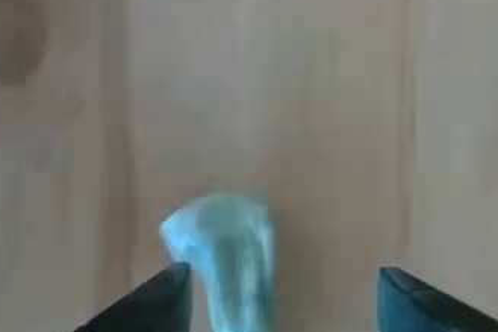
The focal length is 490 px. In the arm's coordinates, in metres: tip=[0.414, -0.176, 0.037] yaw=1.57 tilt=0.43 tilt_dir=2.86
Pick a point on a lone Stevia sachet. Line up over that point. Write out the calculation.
Lone Stevia sachet: at (230, 287)
Going straight down, the gripper lands at: (276, 286)
Error right in the image ≈ -0.012 m
Error up in the image ≈ 0.000 m
Image right, in the arm's axes = (cos(yaw), sin(yaw)) = (cos(1.57), sin(1.57)) = (0.001, 1.000)
Image up, in the arm's axes = (-sin(yaw), cos(yaw)) = (-1.000, 0.001)
Move = error right × image right + error up × image up = -0.012 × (0.001, 1.000) + 0.000 × (-1.000, 0.001) = (0.000, -0.012) m
New position = tip + move = (0.414, -0.176) + (0.000, -0.012) = (0.414, -0.188) m
Length of the move = √(0.000² + (-0.012)²) = 0.012 m
Lined up before moving (within 0.02 m)? 0.012 < 0.02, so yes
